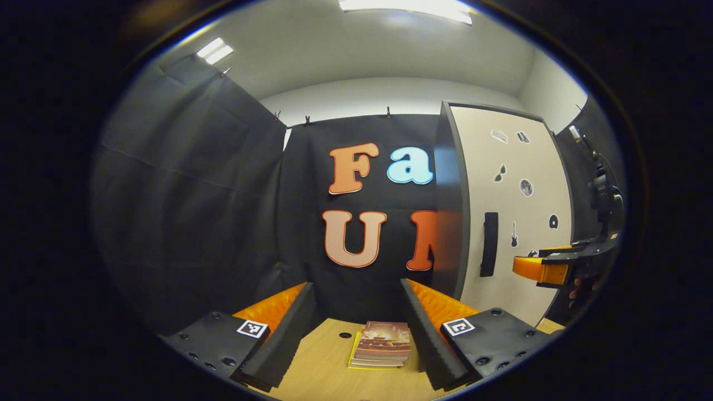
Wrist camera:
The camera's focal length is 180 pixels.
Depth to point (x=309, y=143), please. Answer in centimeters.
Roughly 102.3cm from the viewpoint.
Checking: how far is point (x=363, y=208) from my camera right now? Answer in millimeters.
It's roughly 840mm from the lens.
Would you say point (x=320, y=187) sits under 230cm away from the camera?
yes
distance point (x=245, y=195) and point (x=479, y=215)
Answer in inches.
Roughly 33.9in in a straight line.
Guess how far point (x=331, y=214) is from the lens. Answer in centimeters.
Around 87.1cm.
